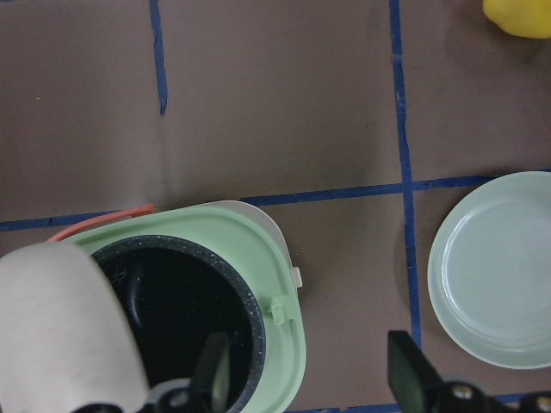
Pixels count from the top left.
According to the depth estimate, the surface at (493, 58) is 40.1 cm from the camera.
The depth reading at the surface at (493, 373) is 42.6 cm.
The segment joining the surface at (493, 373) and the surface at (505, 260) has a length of 12.6 cm.
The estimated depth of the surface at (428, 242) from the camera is 41.7 cm.
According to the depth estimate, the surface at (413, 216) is 41.6 cm from the camera.
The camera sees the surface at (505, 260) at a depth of 40.8 cm.
